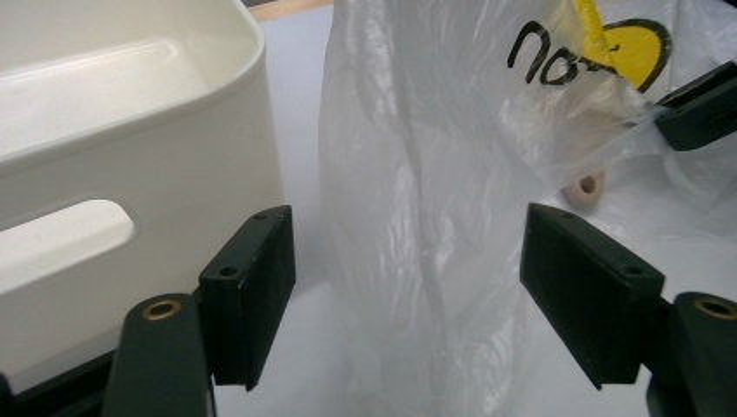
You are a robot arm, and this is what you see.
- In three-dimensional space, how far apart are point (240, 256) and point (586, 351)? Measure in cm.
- I get 7.3 centimeters.
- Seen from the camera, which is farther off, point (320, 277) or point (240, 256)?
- Point (320, 277) sits farther back.
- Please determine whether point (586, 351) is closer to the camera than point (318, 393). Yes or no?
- Yes.
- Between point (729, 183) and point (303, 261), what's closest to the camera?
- Point (303, 261), I think.
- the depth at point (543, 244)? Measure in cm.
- 9.0 centimeters or so.
